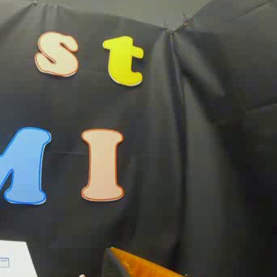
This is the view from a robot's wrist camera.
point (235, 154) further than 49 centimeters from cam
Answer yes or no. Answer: Yes
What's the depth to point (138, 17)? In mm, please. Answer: About 1281 millimeters
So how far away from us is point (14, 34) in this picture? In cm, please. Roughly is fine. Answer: About 91 centimeters
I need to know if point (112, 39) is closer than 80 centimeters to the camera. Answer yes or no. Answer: No
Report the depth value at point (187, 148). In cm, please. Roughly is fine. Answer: About 98 centimeters
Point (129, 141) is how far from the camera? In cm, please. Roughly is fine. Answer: About 101 centimeters
